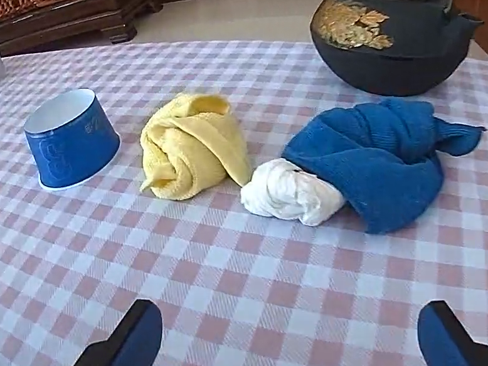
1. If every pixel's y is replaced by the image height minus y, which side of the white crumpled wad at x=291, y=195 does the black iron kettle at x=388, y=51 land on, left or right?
right
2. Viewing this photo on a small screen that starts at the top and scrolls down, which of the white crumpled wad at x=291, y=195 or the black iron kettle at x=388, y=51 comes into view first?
the black iron kettle
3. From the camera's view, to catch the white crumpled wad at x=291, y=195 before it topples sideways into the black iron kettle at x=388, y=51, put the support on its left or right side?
right
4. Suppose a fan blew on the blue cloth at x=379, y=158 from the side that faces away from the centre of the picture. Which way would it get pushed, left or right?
left
